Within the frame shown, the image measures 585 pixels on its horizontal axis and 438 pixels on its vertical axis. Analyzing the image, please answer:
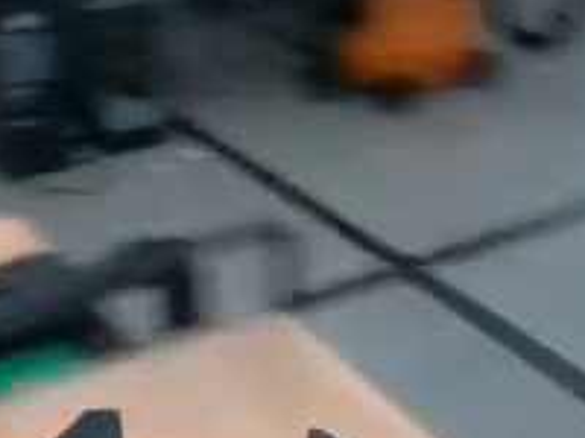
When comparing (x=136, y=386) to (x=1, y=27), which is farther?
(x=1, y=27)

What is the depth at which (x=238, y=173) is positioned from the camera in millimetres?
2684

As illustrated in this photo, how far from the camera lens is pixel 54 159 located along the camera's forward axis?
2.753 m

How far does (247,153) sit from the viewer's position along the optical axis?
2.823 meters

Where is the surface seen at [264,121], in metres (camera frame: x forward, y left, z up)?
(3.020, 0.101, 0.303)

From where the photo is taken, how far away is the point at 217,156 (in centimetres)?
279.0

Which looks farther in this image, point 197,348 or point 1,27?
point 1,27

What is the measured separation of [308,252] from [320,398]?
80.75 inches

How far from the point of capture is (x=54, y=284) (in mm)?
570

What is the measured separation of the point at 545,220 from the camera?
8.083 feet

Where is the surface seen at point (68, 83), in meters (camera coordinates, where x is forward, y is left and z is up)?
(2.704, 0.652, 0.395)

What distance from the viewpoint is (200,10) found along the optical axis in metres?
4.077

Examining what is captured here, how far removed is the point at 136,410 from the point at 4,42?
8.107 ft

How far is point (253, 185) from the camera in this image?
2.610m

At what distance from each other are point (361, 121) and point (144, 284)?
8.101ft

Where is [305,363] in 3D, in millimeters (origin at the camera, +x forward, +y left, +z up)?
(285, -3, -43)

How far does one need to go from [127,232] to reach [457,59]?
1305mm

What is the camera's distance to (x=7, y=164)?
105.24 inches

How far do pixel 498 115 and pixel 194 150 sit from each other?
0.923m

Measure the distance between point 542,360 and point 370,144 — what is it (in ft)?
3.478
